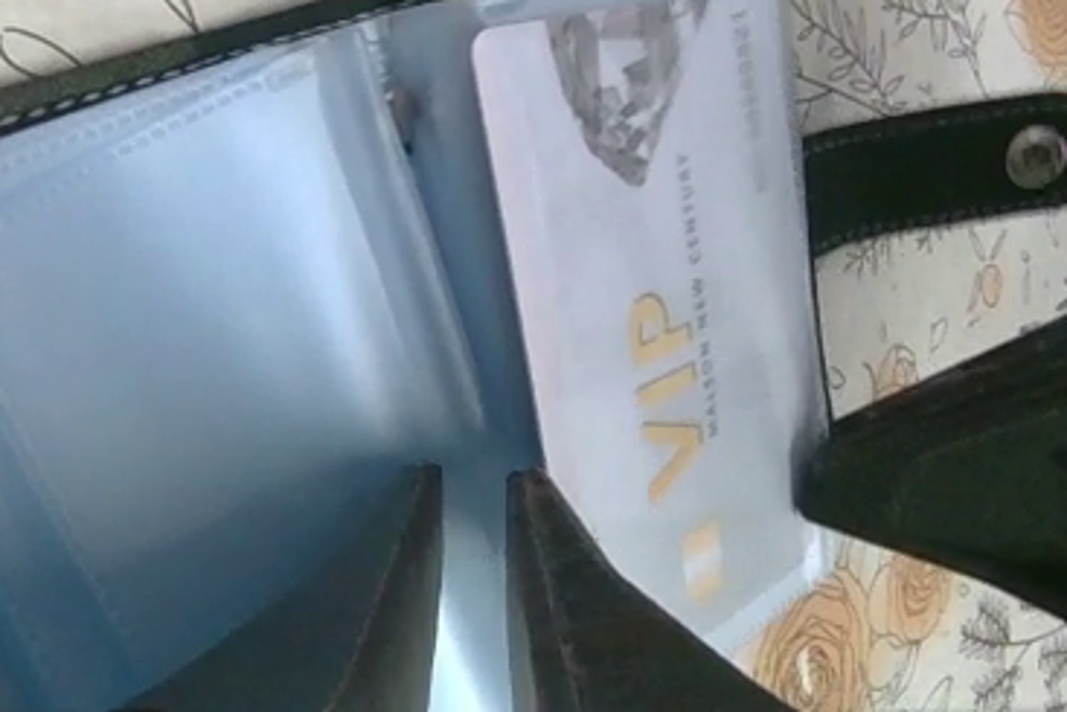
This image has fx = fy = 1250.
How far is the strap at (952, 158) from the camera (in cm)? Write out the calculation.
Physical size ≈ 1.9 cm
Edges: (943, 110), (965, 218)
Apparent size = √((965 - 943)² + (218 - 110)²) = 110 px
Depth = focal length × physical size / apparent size = 1250 × 1.9 / 110 = 21.6 cm
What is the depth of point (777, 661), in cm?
21.5
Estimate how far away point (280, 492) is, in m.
0.133
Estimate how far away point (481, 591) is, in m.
0.155
